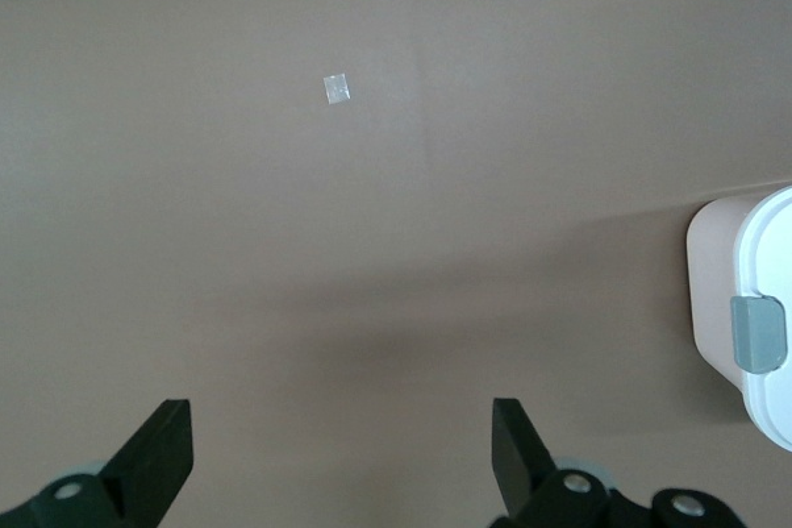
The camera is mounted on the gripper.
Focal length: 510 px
Q1. If a hook dragged the grey clip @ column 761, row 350 horizontally until it lined up with the picture's centre, would it move left or right?
A1. left

Q2. If you cut the photo in half but wanted to keep the grey clip, which half would you throw away, left or right?
A2. left

